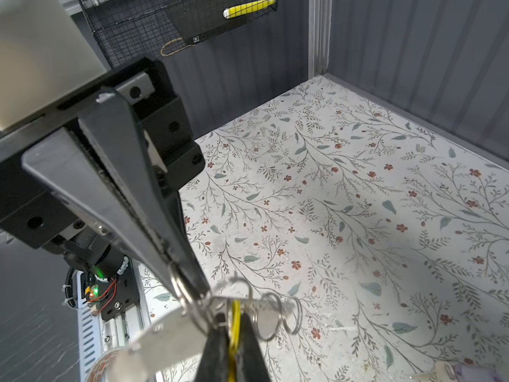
How big is the sideways gap from the hand to the lilac key located at (476, 377), and which way, in inches?
Laterally, the lilac key located at (476, 377) lies away from the gripper tips by 11.8 in to the right.

Distance and direction, both horizontal and vertical, from the gripper's aim to the yellow key located at (236, 326), in inches?
In the wrist camera view, aligning the jaws with the yellow key located at (236, 326) takes a move of 0.0 in to the left and 0.5 in up.

How far is the lilac key located at (476, 377) beyond where the jaws currently end, along the gripper axis, in inches?
Looking down the gripper's axis, the fingertips are behind the lilac key located at (476, 377) by 4.8 in.

